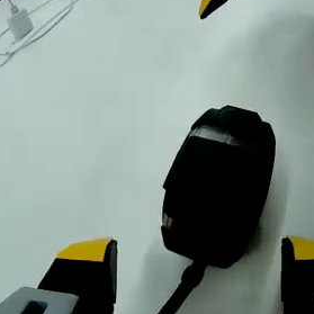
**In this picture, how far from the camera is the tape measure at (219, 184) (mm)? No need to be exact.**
94 mm

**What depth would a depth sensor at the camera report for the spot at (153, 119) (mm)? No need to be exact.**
225 mm

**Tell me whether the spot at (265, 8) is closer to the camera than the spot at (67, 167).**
nope

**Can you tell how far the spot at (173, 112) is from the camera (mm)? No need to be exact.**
226 mm

